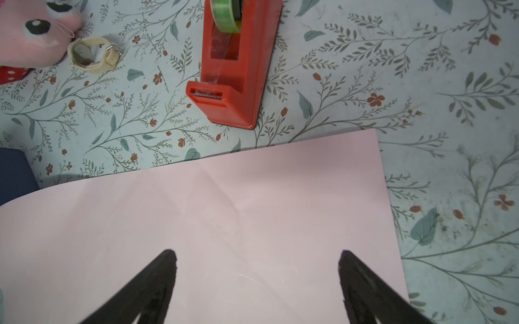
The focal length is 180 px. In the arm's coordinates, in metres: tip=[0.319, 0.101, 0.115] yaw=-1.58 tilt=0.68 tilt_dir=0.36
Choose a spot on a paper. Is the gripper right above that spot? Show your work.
Paper: at (258, 216)
Going straight down, the gripper lands at: (284, 224)
Gap right in the picture ~ -0.028 m
Gap up in the picture ~ 0.007 m
Picture right, in the arm's axes = (cos(yaw), sin(yaw)) = (cos(-1.58), sin(-1.58)) = (-0.009, -1.000)
Picture up, in the arm's axes = (-sin(yaw), cos(yaw)) = (1.000, -0.009)
Move = gap right * picture right + gap up * picture up = -0.028 * (-0.009, -1.000) + 0.007 * (1.000, -0.009) = (0.007, 0.028) m
New position = tip + move = (0.319, 0.101) + (0.007, 0.028) = (0.326, 0.129) m
Length of the move = sqrt(0.007**2 + 0.028**2) = 0.029 m
Lined up (within 0.02 m)? 0.029 >= 0.02, so no
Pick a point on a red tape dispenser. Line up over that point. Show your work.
Red tape dispenser: at (240, 23)
Going straight down, the gripper lands at: (284, 224)
Gap right in the picture ~ -0.026 m
Gap up in the picture ~ 0.177 m
Picture right, in the arm's axes = (cos(yaw), sin(yaw)) = (cos(-1.58), sin(-1.58)) = (-0.009, -1.000)
Picture up, in the arm's axes = (-sin(yaw), cos(yaw)) = (1.000, -0.009)
Move = gap right * picture right + gap up * picture up = -0.026 * (-0.009, -1.000) + 0.177 * (1.000, -0.009) = (0.177, 0.024) m
New position = tip + move = (0.319, 0.101) + (0.177, 0.024) = (0.496, 0.125) m
Length of the move = sqrt(0.177**2 + 0.024**2) = 0.179 m
Lined up before moving (within 0.02 m)? 0.179 >= 0.02, so no
